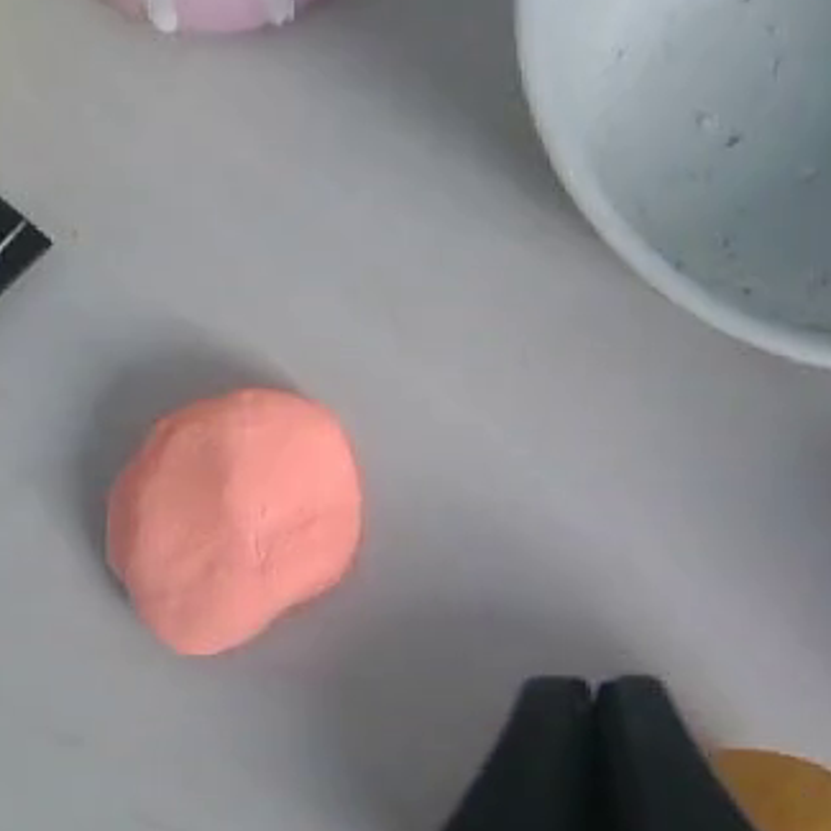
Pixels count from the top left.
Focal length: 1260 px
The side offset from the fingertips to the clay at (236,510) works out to 65 mm left.
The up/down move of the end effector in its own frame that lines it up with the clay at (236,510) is 25 mm down.
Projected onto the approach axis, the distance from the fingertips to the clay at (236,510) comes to 117 mm.
